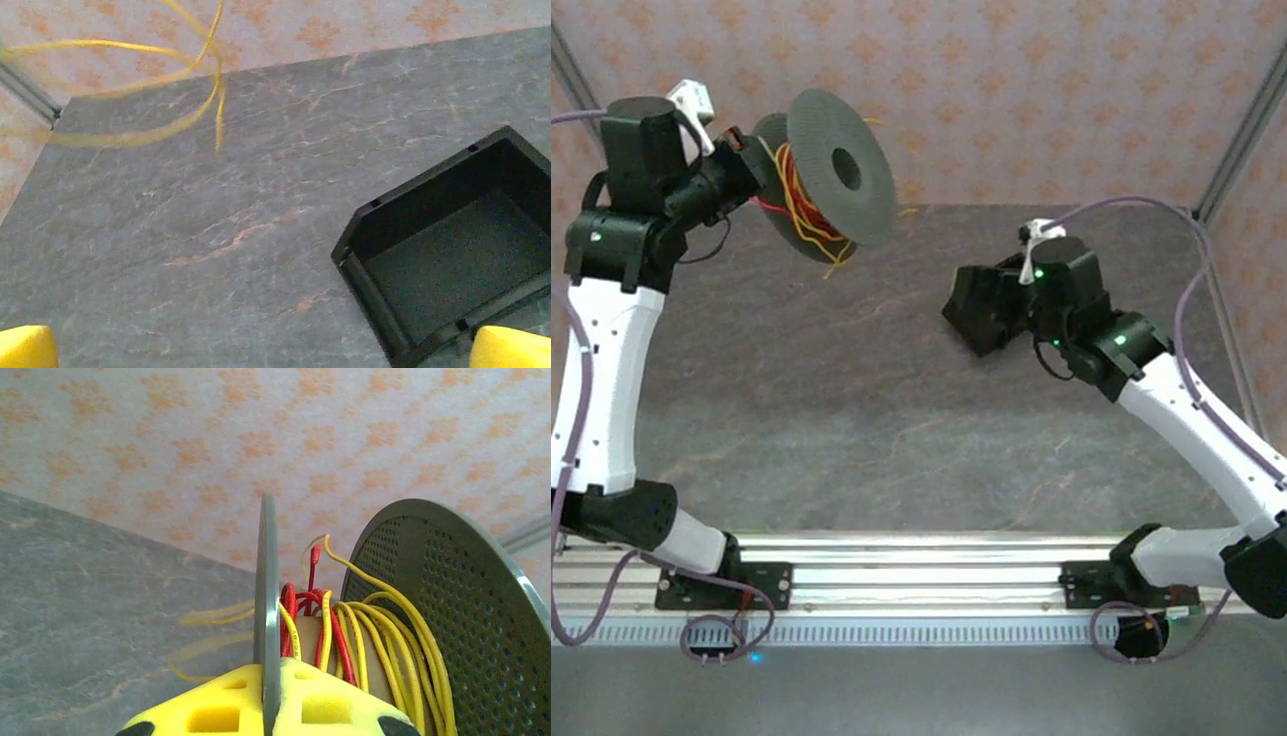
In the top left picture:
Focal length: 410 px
Along the direction of approach, how far does the black open box located at <469, 248> lie ahead of the tips? About 24 cm
Does the black open box located at <469, 248> sit on the left-hand side of the gripper in this picture? (yes/no) No
